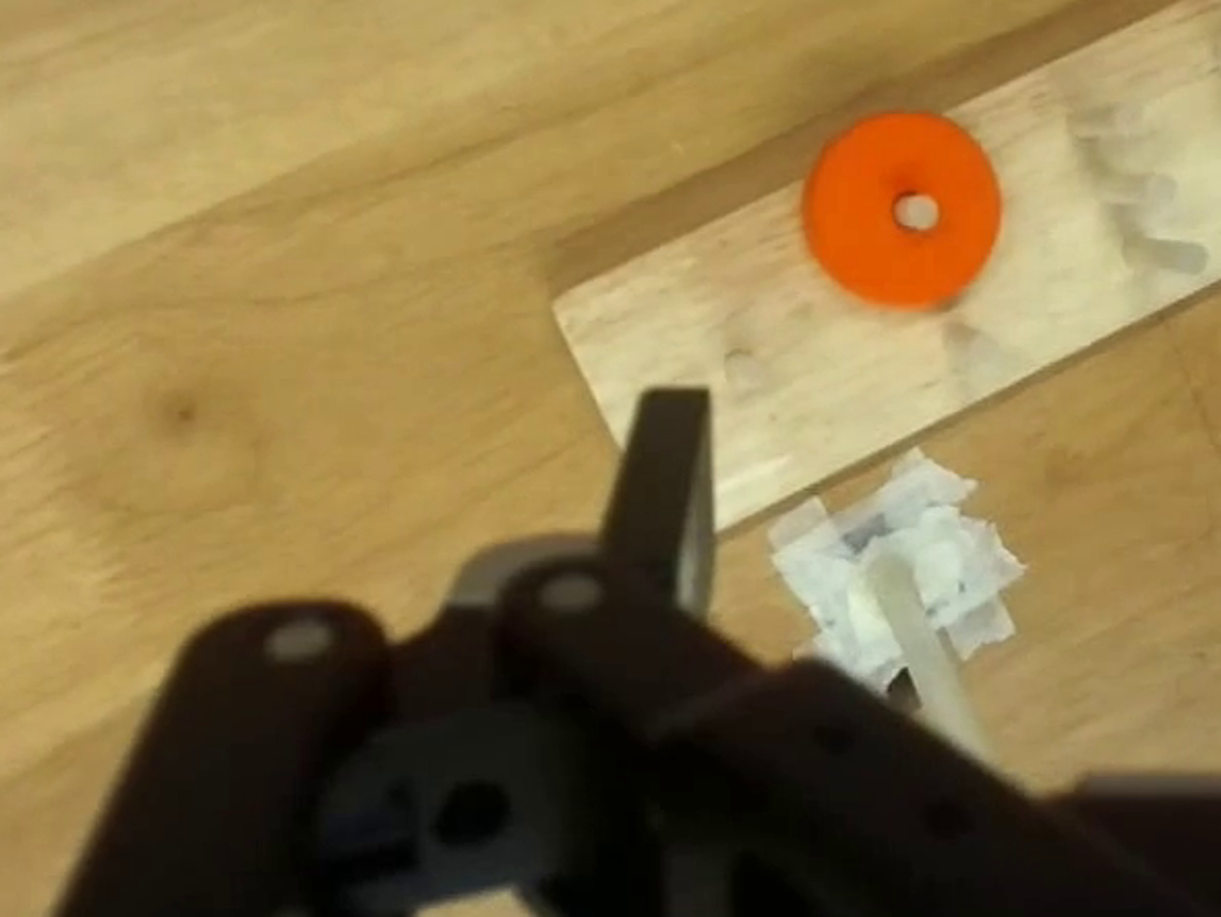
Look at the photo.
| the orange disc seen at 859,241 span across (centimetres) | 3.9 |
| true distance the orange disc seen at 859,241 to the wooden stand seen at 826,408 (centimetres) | 3.3 |
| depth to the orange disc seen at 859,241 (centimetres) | 28.6 |
